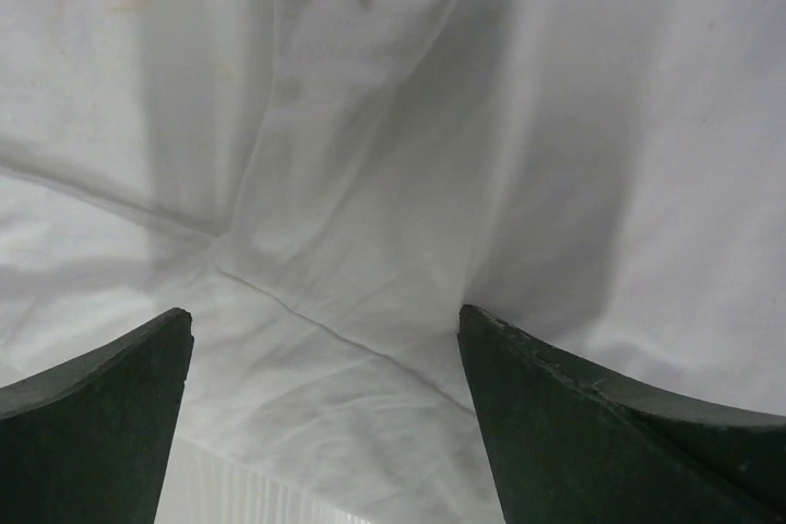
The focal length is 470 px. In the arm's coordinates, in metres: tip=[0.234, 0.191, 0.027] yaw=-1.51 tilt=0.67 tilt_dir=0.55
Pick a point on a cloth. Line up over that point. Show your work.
Cloth: at (330, 218)
Spot straight below the gripper: (340, 301)
Gap right in the picture: about -0.003 m
Gap up in the picture: about 0.029 m
Picture right, in the arm's axes = (cos(yaw), sin(yaw)) = (cos(-1.51), sin(-1.51)) = (0.061, -0.998)
Picture up, in the arm's axes = (-sin(yaw), cos(yaw)) = (0.998, 0.061)
Move = gap right * picture right + gap up * picture up = -0.003 * (0.061, -0.998) + 0.029 * (0.998, 0.061) = (0.029, 0.005) m
Target = tip + move = (0.234, 0.191) + (0.029, 0.005) = (0.263, 0.196) m
Distance to move = sqrt(0.029^2 + 0.005^2) = 0.029 m
Lined up before the move (within 0.02 m)? 0.029 >= 0.02, so no
